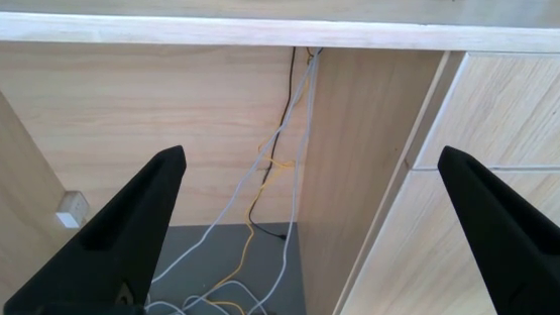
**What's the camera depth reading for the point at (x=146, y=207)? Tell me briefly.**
The point at (x=146, y=207) sits about 3.7 inches away.

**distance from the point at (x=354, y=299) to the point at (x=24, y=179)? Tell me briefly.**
About 32.1 inches.

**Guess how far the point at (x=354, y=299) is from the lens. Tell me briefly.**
It's 21.4 inches away.

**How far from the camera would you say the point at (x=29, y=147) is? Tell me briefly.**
Approximately 32.8 inches.

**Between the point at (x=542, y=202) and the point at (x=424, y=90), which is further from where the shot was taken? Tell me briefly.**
The point at (x=542, y=202) is the more distant one.

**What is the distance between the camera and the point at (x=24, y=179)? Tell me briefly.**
32.0 inches or so.

